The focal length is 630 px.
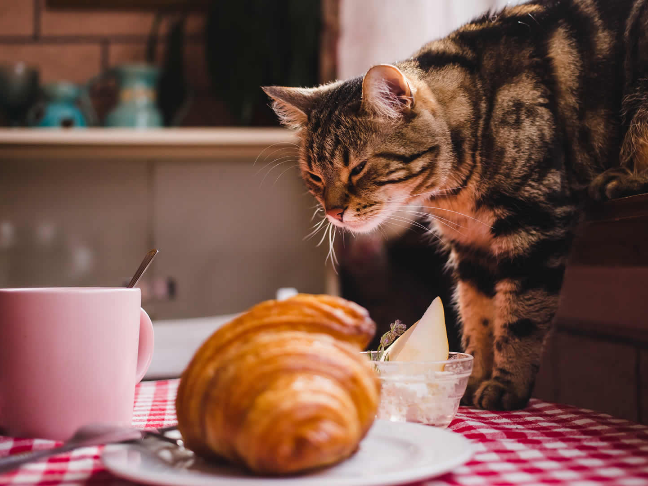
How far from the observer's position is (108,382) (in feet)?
1.60

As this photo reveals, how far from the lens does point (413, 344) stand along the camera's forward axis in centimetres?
59

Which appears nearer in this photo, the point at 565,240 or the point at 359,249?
the point at 565,240

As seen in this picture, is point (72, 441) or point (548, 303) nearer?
point (72, 441)

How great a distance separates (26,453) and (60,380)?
0.05 m

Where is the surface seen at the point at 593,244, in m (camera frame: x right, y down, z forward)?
(0.41, 0.00, 0.93)

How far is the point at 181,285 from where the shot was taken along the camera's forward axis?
2048 mm

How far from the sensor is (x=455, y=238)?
3.09 feet

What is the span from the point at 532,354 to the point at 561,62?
42cm

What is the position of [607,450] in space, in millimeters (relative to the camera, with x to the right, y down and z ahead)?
(209, 153, 452)

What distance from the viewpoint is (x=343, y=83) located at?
3.36ft

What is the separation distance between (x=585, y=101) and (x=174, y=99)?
1.58m

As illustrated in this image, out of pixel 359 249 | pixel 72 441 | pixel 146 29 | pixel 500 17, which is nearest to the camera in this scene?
pixel 72 441

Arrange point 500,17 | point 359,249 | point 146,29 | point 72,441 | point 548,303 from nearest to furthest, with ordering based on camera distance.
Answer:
point 72,441 → point 548,303 → point 500,17 → point 359,249 → point 146,29

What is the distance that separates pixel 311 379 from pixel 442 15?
170 cm

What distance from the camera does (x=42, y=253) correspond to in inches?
80.4

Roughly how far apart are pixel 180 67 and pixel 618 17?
1577 mm

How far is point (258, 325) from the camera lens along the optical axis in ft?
1.37

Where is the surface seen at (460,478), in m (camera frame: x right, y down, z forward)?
(0.09, 0.15, 0.39)

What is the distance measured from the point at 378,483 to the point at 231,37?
193 cm

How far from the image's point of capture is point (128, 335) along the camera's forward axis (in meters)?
0.50

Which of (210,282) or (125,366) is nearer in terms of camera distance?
(125,366)

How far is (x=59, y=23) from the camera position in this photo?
2284 millimetres
